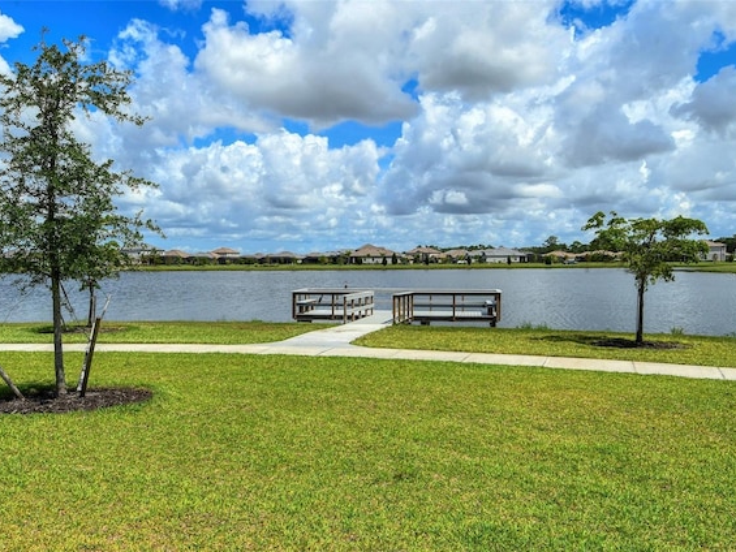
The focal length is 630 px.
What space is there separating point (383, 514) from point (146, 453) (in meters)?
2.89

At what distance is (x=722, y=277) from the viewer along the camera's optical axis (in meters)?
67.0

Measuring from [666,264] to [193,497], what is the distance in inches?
553

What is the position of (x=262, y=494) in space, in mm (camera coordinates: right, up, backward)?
(-916, -1896, -5437)

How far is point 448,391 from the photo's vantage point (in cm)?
964

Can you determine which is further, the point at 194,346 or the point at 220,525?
the point at 194,346

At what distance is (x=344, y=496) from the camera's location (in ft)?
17.6

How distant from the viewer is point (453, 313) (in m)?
23.7

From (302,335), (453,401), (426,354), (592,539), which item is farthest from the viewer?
(302,335)

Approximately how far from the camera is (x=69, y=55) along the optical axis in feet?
28.2

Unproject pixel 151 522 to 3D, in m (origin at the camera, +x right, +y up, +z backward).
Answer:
(-1.68, -1.92, -4.86)

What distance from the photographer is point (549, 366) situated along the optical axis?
1216cm

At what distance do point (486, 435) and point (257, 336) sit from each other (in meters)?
11.0

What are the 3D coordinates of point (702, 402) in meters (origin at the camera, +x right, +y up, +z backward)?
(4.73, -1.80, -8.95)

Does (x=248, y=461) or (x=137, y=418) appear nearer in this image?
(x=248, y=461)

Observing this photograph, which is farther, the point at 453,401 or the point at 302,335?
the point at 302,335

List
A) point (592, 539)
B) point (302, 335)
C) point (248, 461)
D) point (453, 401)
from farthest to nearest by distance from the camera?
point (302, 335) → point (453, 401) → point (248, 461) → point (592, 539)

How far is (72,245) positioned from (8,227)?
78 cm

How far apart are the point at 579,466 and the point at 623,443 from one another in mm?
1117

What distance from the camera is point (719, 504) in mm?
5298

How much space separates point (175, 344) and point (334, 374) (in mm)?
6306

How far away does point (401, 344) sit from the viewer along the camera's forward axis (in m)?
15.4

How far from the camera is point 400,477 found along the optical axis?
19.2ft
